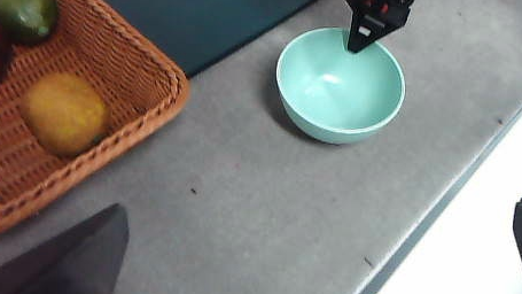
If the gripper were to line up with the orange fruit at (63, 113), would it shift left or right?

left

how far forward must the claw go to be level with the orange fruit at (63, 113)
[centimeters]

26.9 cm

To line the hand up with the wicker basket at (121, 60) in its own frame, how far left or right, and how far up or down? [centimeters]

left by 18.0 cm / down by 6.6 cm

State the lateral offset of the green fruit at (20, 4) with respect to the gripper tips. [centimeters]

left by 26.7 cm

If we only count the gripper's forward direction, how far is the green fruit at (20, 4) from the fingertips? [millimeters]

352 mm

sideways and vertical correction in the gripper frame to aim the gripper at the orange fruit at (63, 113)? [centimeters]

left by 20.2 cm / down by 8.8 cm

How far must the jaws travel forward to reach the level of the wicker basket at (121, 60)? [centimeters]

33.8 cm

